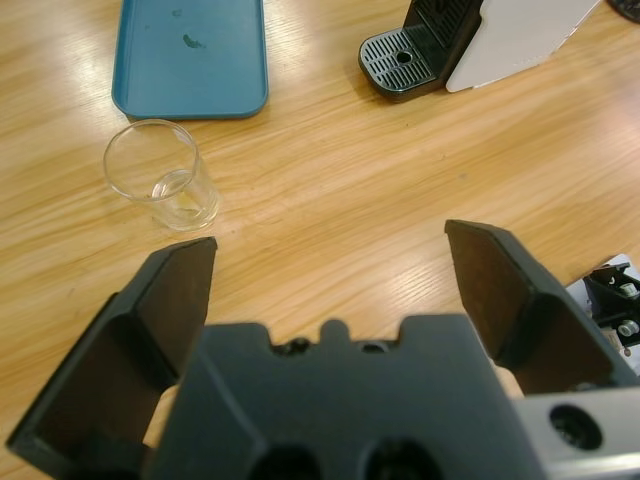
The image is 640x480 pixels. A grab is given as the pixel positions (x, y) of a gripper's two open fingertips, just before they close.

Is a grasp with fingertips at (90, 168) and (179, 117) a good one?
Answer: No

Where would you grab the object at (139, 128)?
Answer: [[115, 199], [201, 141]]

